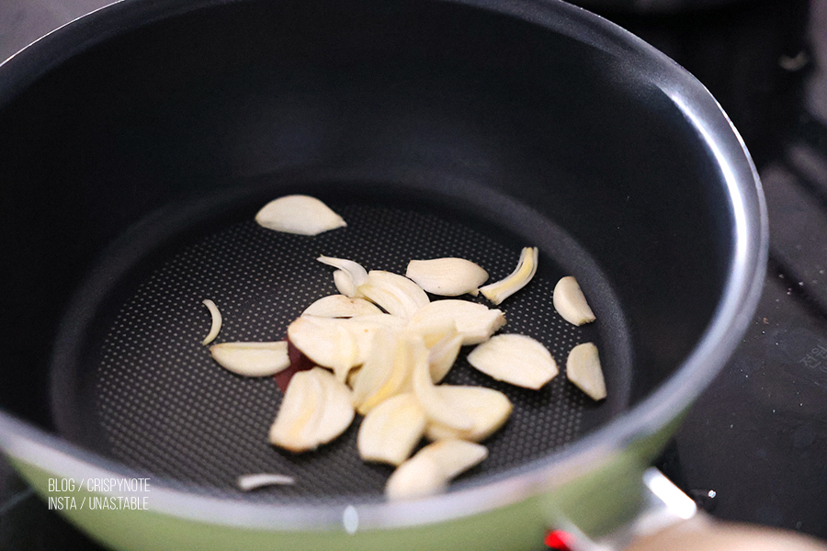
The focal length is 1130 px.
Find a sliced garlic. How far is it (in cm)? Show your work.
Pixel: (433, 468)
Edge pixels: (385, 493), (482, 445)
Size in pixels = √((482 − 385)² + (493 − 445)²) = 108 px
Physical size ≈ 2.6 cm
Distance from the camera = focal length × physical size ÷ size in pixels = 1130 × 2.6 ÷ 108 = 27.2 cm
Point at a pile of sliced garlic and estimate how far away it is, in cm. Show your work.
Pixel: (405, 358)
Edge pixels: (207, 339), (601, 377)
Size in pixels = √((601 − 207)² + (377 − 339)²) = 396 px
Physical size ≈ 10.5 cm
Distance from the camera = focal length × physical size ÷ size in pixels = 1130 × 10.5 ÷ 396 = 30.0 cm
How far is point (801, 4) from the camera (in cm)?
41.6
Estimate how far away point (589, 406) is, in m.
0.300
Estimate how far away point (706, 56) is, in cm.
39.5
